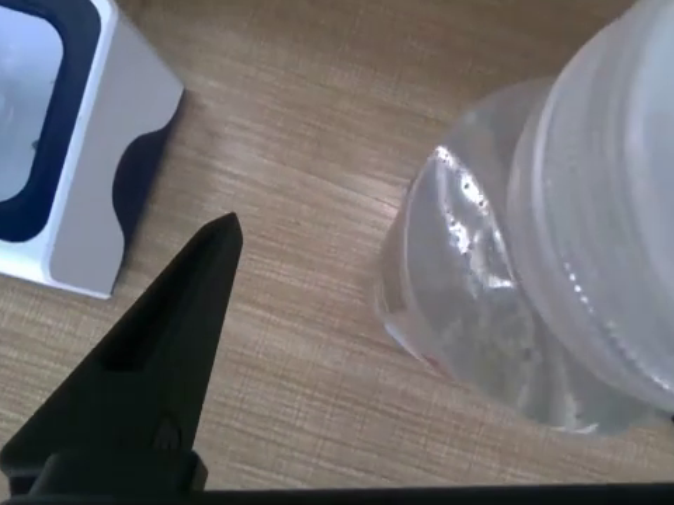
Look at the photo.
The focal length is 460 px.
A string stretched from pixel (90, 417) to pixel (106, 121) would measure 14.1 centimeters.
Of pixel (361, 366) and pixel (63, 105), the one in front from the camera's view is pixel (63, 105).
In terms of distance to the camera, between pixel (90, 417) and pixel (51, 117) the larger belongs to pixel (51, 117).
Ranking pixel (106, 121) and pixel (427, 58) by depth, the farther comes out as pixel (427, 58).
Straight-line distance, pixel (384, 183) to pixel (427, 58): 7.1 centimeters.
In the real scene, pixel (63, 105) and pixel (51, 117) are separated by 0.6 centimeters, point to point.
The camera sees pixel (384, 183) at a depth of 21.8 centimeters.
